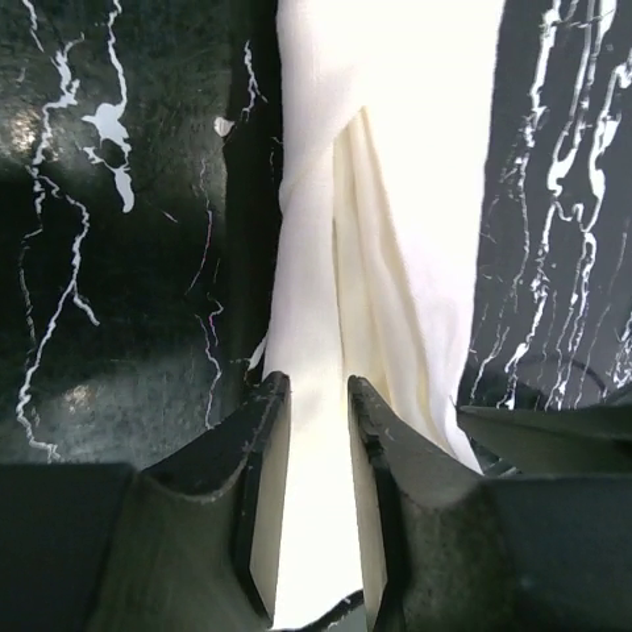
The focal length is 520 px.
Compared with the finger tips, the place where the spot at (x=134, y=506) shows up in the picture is lower.
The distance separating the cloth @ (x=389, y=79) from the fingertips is 0.10 metres.
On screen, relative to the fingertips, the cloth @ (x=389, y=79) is higher.
